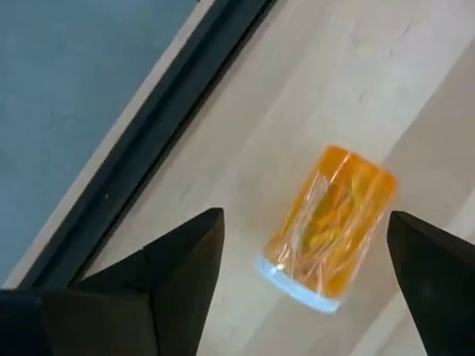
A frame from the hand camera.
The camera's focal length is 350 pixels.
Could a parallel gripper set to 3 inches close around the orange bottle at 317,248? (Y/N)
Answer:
Y
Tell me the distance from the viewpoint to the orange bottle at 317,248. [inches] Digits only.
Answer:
5.9
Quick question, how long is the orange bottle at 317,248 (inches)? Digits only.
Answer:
2.7
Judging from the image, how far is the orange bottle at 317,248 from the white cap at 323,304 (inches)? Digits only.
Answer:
1.0
